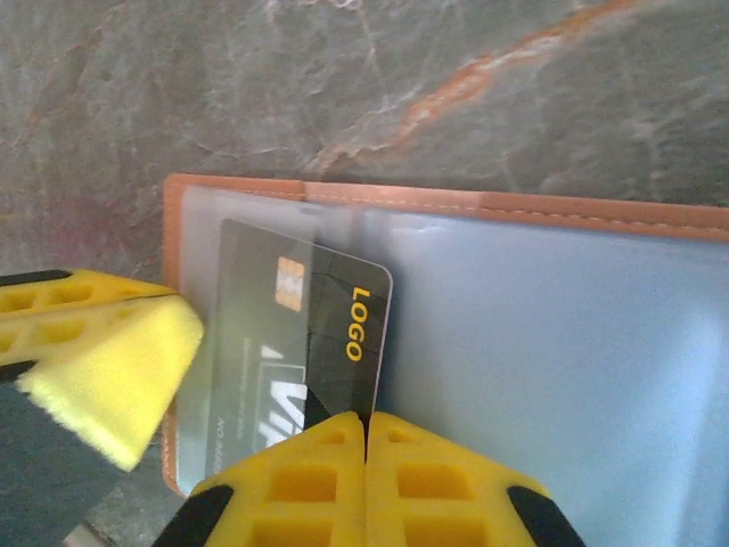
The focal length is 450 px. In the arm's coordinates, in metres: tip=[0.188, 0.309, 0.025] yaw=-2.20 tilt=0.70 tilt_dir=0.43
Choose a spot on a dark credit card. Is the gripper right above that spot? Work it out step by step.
Dark credit card: pixel (342, 313)
Going straight down, the gripper lands at: (389, 424)
Error right in the picture ≈ -0.007 m
Error up in the picture ≈ 0.026 m
Picture right, in the arm's axes = (cos(yaw), sin(yaw)) = (cos(-2.20), sin(-2.20)) = (-0.589, -0.808)
Picture up, in the arm's axes = (-sin(yaw), cos(yaw)) = (0.808, -0.589)
Move = error right × picture right + error up × picture up = -0.007 × (-0.589, -0.808) + 0.026 × (0.808, -0.589) = (0.025, -0.010) m
New position = tip + move = (0.188, 0.309) + (0.025, -0.010) = (0.213, 0.299) m
Distance to move = √(0.025² + (-0.010)²) = 0.027 m
Lined up (within 0.02 m)? 0.027 ≥ 0.02, so no
